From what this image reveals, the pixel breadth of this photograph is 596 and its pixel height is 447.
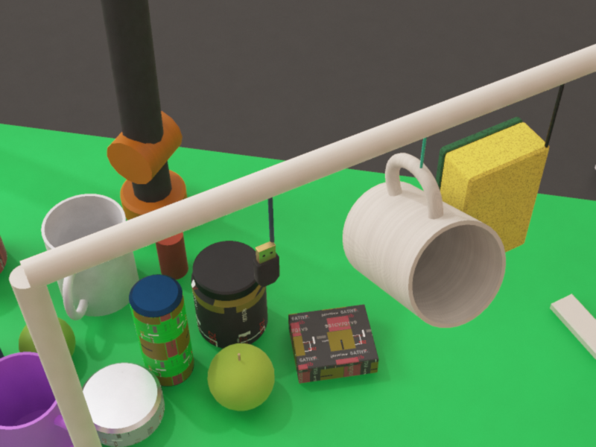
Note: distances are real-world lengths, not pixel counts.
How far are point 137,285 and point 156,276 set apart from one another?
21 mm

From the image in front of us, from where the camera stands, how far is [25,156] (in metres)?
1.23

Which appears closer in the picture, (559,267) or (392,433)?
(392,433)

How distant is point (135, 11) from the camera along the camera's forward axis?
2.996ft

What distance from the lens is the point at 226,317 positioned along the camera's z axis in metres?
0.97

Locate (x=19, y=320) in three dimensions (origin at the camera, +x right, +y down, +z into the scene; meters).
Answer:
(-0.317, 0.111, 1.046)

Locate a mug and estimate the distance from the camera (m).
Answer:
(98, 281), 1.005 m

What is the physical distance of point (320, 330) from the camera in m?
1.00

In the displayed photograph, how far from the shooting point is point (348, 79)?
2.73m

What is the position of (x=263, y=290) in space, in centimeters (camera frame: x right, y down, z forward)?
(-3.7, 7.2, 97.6)

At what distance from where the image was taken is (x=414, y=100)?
8.758ft

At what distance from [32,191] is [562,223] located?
2.213ft

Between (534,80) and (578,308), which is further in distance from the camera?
(578,308)

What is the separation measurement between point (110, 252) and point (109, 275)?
0.52m

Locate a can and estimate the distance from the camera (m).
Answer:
(124, 403), 0.933 m

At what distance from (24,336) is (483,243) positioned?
1.793ft

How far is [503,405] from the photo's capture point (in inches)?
38.11

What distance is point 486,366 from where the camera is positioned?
3.283 feet
